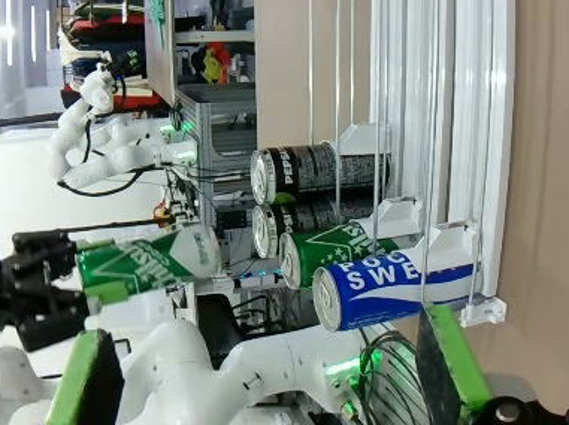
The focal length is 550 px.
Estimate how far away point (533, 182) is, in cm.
37.5
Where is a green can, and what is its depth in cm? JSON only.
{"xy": [305, 252], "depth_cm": 46.1}
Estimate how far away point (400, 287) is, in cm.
40.3
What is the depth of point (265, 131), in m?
1.00
